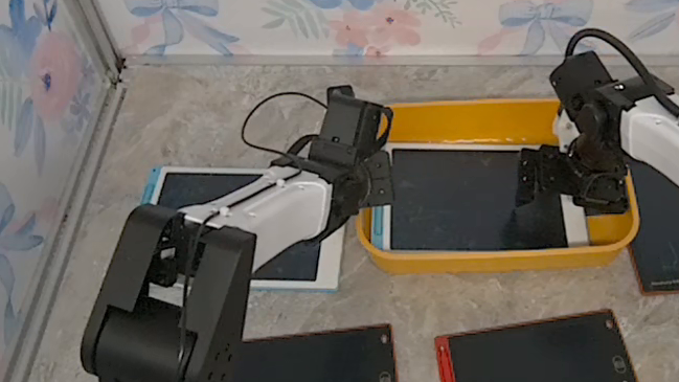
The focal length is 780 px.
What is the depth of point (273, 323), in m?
0.954
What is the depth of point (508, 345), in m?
0.950
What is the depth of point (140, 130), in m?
1.146
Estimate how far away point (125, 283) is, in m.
0.544
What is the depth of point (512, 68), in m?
1.225
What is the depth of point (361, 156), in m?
0.827
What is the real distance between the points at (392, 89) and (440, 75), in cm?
7.9
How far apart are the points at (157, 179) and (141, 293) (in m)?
0.581
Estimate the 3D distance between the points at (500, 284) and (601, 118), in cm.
28.7
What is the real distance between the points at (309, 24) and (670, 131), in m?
0.659
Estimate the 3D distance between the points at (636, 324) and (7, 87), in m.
0.843
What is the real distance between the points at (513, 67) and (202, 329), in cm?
79.2
